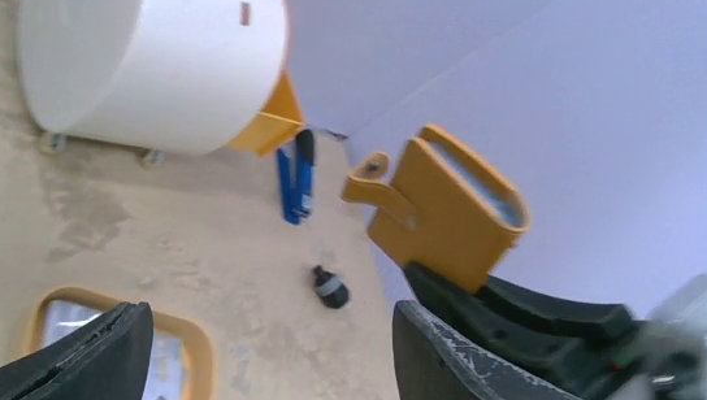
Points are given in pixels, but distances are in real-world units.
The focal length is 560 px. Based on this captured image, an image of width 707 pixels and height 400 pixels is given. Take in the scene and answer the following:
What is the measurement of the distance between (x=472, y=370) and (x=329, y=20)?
0.802 m

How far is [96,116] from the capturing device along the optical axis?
48.1 cm

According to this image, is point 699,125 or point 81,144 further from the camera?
point 699,125

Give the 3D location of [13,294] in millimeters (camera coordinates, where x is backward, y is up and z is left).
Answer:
(-463, -83, 301)

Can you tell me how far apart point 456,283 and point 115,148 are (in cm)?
47.5

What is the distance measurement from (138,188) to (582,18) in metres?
0.710

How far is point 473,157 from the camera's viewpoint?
0.289 m

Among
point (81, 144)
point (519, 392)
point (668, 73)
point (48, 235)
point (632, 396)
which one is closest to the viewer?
point (519, 392)

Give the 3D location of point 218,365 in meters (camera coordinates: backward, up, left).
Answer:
(-0.608, -0.186, 0.151)

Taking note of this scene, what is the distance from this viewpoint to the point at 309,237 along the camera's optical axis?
2.816ft

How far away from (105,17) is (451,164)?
1.103 ft

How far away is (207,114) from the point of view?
0.540m

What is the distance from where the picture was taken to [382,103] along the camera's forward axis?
1062mm

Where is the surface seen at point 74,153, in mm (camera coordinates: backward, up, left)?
(-583, 51, 304)

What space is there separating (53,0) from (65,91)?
3.86 inches

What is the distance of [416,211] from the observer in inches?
11.56

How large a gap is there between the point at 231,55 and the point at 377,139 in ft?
1.935

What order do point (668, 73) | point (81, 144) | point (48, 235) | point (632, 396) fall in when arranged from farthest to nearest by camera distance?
1. point (668, 73)
2. point (81, 144)
3. point (48, 235)
4. point (632, 396)

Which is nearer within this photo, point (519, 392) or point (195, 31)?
point (519, 392)

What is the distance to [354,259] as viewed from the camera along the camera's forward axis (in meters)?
0.928

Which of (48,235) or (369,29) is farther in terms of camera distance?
(369,29)

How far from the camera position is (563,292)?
0.810 meters

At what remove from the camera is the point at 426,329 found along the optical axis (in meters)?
0.118
